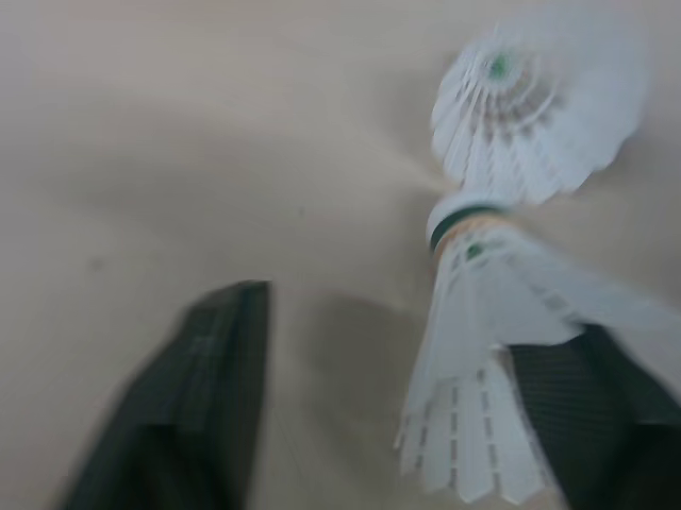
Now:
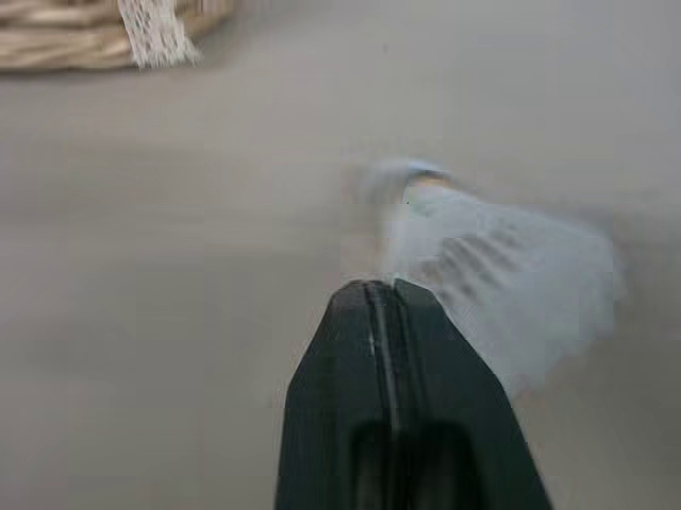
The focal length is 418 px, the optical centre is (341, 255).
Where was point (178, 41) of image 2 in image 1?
out of view
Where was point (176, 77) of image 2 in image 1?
out of view
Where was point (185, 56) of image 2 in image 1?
out of view
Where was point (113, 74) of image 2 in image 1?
out of view
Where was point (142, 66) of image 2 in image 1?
out of view
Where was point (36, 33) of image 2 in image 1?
out of view
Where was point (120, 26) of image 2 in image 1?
out of view
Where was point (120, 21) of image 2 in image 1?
out of view
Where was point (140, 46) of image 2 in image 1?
out of view
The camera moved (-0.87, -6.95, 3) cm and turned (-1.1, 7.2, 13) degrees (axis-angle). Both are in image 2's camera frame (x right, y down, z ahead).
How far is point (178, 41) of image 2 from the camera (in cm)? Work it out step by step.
In image 1: out of view, so can't triangulate
Depth ≈ 22.5 cm
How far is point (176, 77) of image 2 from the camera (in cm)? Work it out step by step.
In image 1: out of view, so can't triangulate
Depth ≈ 21.6 cm
